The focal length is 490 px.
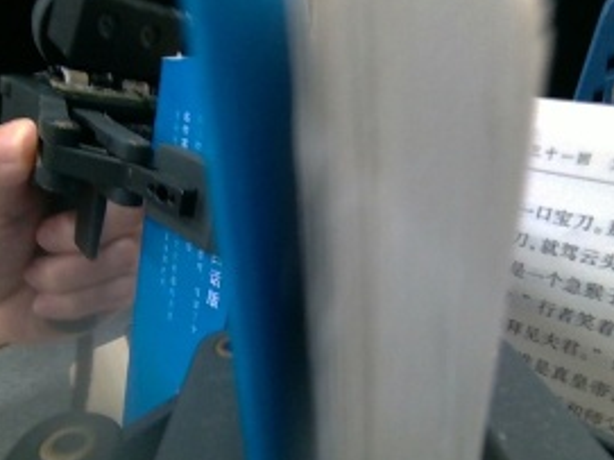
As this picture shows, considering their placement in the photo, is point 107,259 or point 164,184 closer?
point 164,184

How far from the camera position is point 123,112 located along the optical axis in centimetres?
19.1

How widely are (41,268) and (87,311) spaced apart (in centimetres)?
2.9

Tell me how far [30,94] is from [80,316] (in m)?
0.096

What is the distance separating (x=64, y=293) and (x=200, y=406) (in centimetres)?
16.5

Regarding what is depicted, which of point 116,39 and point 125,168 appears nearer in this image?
point 125,168

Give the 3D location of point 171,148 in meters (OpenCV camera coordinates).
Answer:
(-0.038, -0.023, 0.137)

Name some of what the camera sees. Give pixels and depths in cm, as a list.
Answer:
- pages [415, 196]: 4.9 cm

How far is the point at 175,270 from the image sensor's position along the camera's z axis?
0.502 feet

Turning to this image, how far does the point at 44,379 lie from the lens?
1491mm

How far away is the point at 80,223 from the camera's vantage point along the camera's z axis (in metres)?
0.164

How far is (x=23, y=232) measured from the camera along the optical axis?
0.597ft

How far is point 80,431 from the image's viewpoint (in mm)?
59

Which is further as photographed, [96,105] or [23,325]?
[23,325]

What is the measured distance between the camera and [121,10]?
0.194 meters

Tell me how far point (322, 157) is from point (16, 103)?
16.7 cm

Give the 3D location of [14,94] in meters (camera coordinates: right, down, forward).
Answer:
(-0.107, -0.050, 0.176)

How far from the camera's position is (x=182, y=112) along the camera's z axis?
0.479 feet
